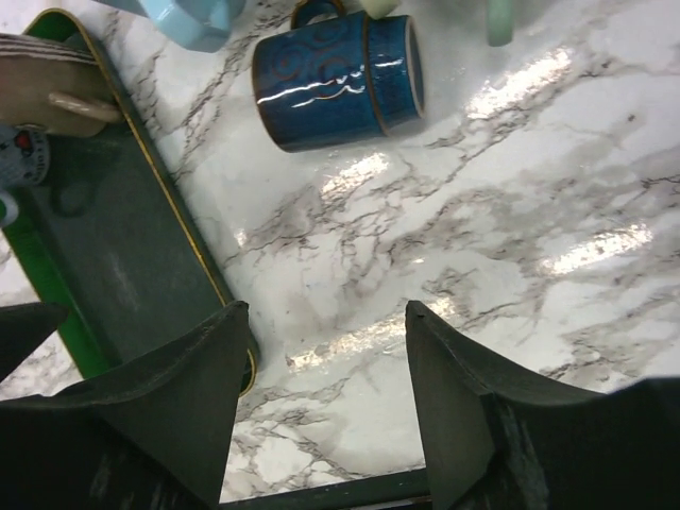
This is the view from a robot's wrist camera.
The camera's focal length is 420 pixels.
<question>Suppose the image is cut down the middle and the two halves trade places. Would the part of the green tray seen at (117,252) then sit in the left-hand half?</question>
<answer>no</answer>
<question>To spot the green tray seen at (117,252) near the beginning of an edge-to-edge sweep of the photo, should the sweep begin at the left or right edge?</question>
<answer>left</answer>
